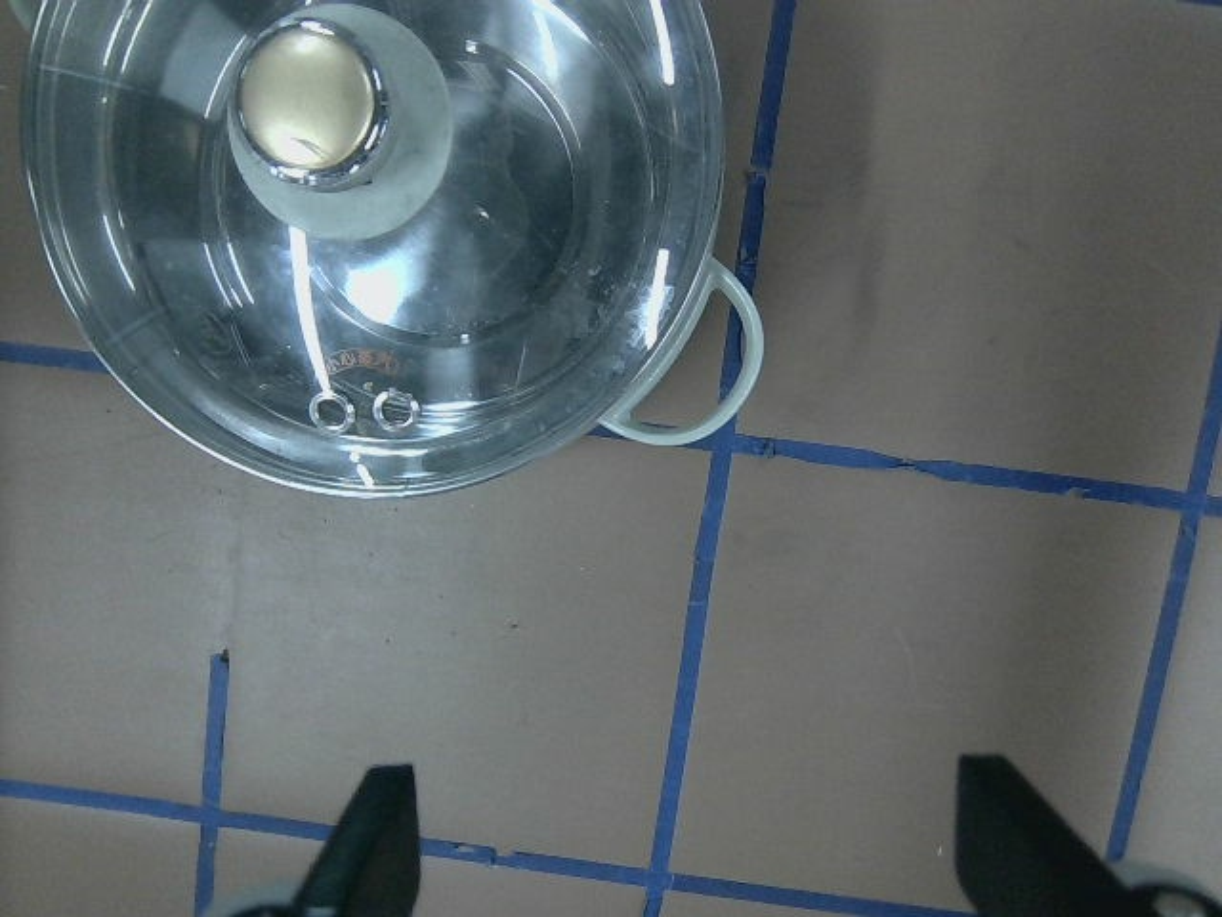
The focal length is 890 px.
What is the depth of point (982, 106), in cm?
42.4
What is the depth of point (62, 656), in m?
0.48
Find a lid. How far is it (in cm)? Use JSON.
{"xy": [388, 310], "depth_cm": 38.4}
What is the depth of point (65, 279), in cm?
31.6
